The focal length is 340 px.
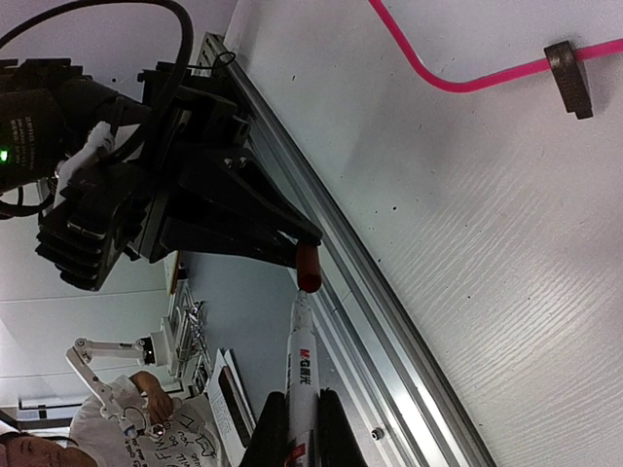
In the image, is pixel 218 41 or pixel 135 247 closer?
pixel 135 247

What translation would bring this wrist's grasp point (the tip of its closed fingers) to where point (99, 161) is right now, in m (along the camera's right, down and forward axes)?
(-0.081, -0.079, 0.016)

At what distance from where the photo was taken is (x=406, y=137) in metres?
0.24

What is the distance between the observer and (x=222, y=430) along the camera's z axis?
620 millimetres

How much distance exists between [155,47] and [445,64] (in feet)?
2.00

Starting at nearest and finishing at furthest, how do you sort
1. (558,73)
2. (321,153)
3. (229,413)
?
(558,73) < (321,153) < (229,413)

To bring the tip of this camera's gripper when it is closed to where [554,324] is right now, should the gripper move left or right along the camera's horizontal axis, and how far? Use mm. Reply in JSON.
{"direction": "right", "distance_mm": 142}

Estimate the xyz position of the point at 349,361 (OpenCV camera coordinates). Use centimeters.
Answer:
(4.1, 11.5, 28.9)

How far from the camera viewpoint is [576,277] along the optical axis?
0.14 metres

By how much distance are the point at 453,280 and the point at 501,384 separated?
3.16 inches

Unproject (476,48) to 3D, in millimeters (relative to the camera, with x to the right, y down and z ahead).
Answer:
(82, -89, 128)

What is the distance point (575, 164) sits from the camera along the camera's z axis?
0.454 feet

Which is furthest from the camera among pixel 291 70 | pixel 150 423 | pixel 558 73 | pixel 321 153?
pixel 150 423

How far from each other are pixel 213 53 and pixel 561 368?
690 mm

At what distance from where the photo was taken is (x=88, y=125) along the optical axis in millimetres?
166

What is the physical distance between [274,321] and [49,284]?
1574mm

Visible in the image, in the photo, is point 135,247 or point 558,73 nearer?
point 558,73

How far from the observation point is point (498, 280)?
184 millimetres

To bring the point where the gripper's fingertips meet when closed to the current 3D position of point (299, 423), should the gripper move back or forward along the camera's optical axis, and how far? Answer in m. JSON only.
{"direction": "back", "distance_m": 0.017}

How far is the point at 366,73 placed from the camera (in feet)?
0.89

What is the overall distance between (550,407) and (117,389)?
100.0 centimetres

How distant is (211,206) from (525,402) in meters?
0.23

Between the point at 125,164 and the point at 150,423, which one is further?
the point at 150,423

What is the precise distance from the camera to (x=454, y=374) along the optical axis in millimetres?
212

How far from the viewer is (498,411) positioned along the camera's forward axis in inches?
7.03

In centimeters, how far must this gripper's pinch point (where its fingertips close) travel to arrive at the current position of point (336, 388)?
23.7

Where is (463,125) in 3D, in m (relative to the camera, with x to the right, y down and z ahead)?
(0.106, -0.073, 0.199)
